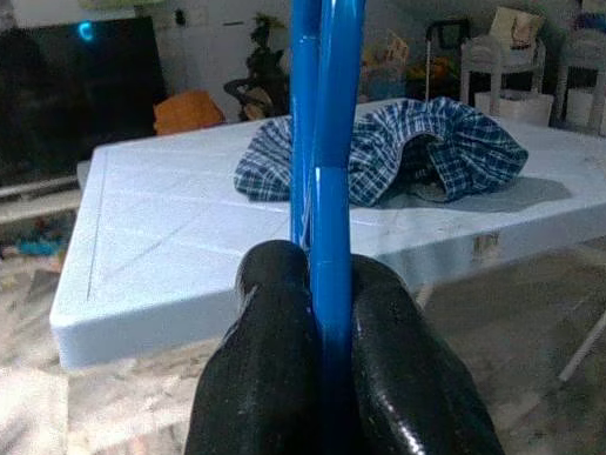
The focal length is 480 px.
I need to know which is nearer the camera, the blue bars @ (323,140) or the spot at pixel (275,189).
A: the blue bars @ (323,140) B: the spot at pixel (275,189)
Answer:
A
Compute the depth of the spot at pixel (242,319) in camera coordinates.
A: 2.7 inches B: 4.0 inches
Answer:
A
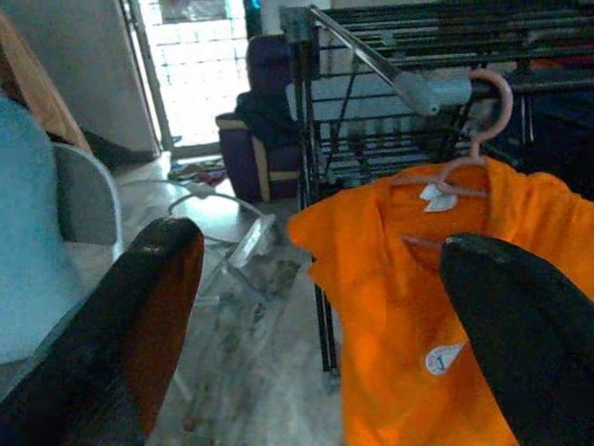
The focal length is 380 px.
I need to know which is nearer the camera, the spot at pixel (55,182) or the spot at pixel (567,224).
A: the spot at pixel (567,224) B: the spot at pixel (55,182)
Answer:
A
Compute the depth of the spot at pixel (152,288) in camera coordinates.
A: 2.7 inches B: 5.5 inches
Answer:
A
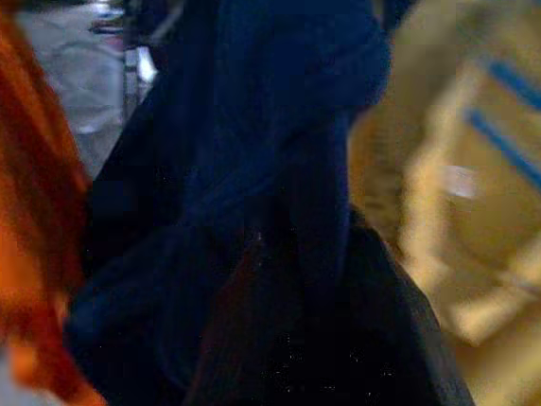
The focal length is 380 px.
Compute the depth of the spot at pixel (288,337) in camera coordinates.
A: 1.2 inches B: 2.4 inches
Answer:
B
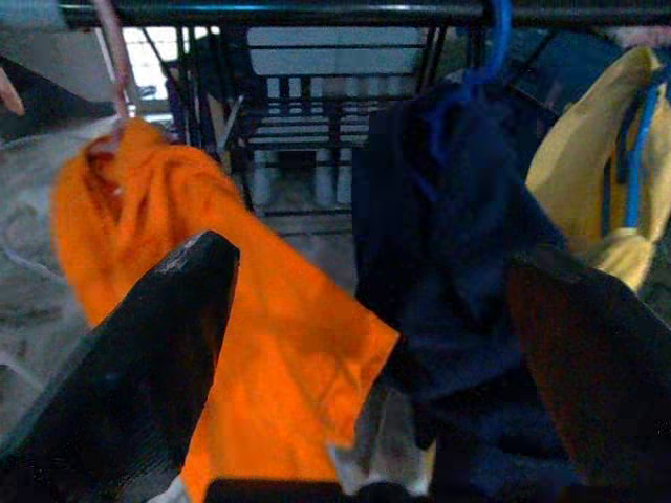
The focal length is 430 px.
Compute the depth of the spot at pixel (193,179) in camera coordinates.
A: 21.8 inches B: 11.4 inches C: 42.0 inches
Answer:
B
